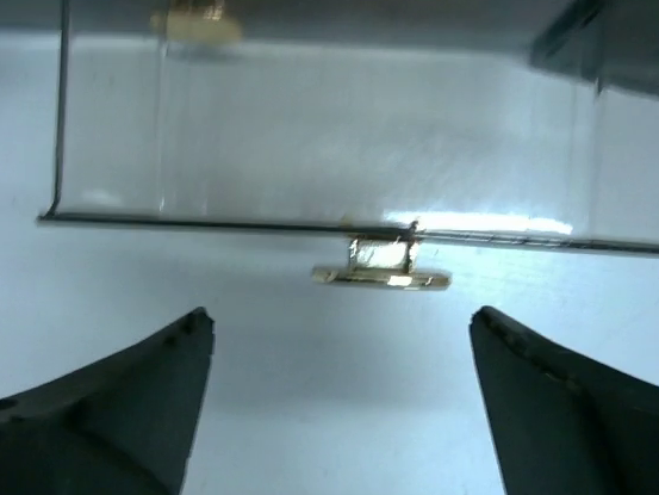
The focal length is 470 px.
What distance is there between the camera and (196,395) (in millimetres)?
132

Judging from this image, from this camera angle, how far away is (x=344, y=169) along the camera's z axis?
0.820 ft

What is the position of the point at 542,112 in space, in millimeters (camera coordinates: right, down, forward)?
(115, -73, 247)

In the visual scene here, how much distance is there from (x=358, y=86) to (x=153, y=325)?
0.551 feet

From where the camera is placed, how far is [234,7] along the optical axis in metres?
0.228

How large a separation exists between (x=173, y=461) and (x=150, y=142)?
0.183 m

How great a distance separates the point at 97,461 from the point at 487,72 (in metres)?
0.245

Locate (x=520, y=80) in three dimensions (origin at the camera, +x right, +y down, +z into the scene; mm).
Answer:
(103, -90, 247)

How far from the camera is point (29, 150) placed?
25.2 centimetres

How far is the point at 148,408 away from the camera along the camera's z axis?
0.101 m

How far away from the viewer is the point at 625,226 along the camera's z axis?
0.248 meters

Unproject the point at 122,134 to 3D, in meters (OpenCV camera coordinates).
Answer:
(-0.110, -0.060, 0.251)

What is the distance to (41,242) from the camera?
0.831 feet

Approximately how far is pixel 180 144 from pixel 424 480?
0.224 meters

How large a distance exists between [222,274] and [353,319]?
0.074m

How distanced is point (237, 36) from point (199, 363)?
0.553ft

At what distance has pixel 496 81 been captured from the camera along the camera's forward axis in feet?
0.811

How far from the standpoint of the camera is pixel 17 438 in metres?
0.062
